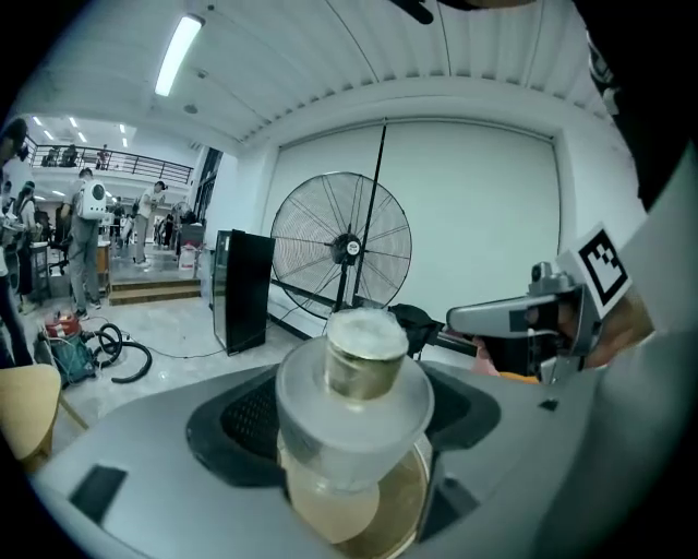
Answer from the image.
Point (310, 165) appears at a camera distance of 78.9 inches.
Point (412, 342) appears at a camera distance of 50.1 inches.
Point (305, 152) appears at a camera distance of 80.3 inches.
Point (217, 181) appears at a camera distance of 126.2 inches.
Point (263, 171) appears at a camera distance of 88.2 inches.
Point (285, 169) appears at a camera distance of 88.8 inches.
